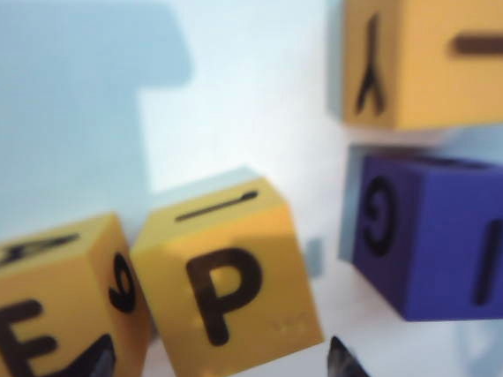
1. What's the yellow block at (217, 260)'s width? Don't use digits.
Five centimetres.
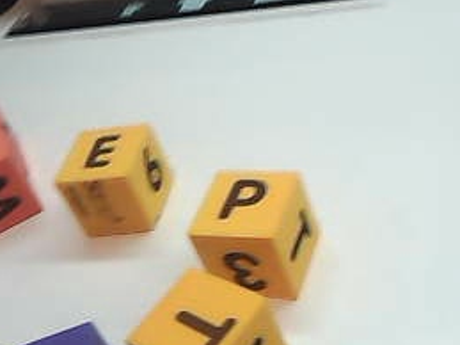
2. What's the yellow-orange block at (114, 176)'s width? Don't use digits.
Eight centimetres.
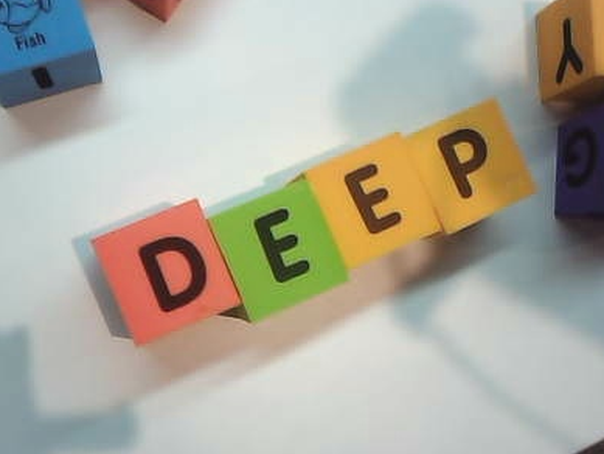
3. What's the red-orange block at (163, 266)'s width? Don't use digits.
Five centimetres.
